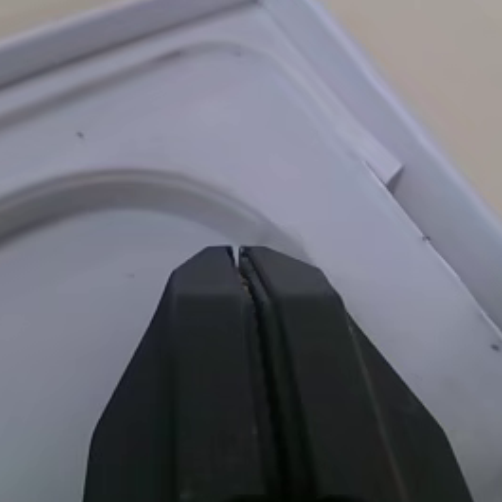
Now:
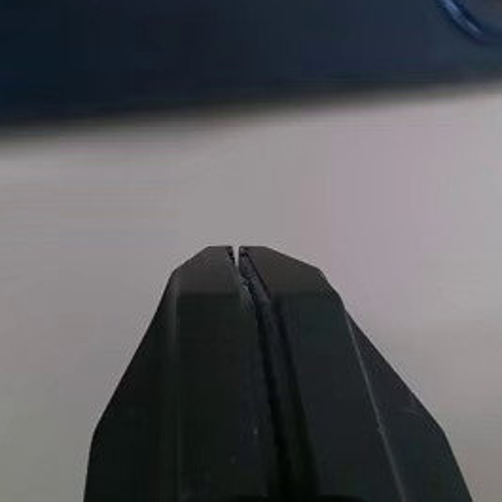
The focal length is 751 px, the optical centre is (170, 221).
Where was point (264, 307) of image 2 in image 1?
on the gripper
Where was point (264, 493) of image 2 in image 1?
on the gripper
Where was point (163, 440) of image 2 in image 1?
on the gripper
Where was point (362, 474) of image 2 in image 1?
on the gripper
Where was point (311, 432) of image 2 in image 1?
on the gripper
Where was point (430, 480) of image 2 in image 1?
on the gripper
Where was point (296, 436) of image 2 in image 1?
on the gripper
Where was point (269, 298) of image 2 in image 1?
on the gripper
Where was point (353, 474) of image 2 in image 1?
on the gripper
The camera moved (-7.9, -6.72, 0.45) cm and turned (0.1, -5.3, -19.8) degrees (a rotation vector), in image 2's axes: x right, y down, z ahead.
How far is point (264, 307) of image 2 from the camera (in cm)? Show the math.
In image 1: it moves with the camera, so can't triangulate
Estimated depth ~ 7.5 cm
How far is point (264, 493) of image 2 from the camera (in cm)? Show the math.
In image 1: it moves with the camera, so can't triangulate
Estimated depth ~ 5.7 cm
